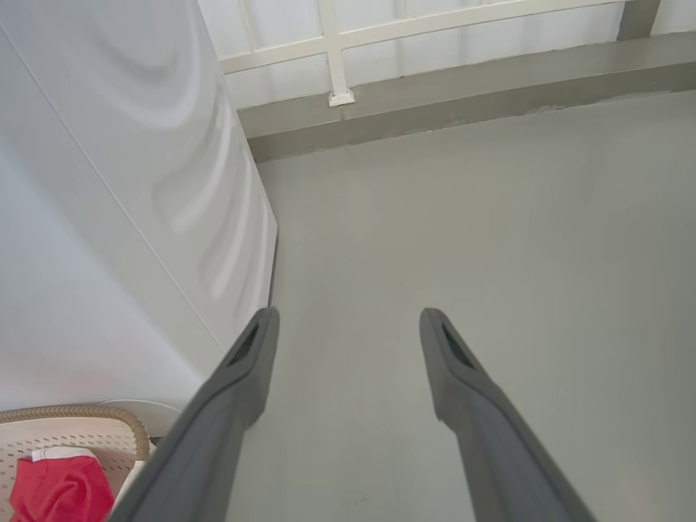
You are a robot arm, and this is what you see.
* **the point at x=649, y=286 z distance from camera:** 550 mm.
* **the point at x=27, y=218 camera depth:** 217 mm.
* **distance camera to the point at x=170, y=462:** 58 mm.
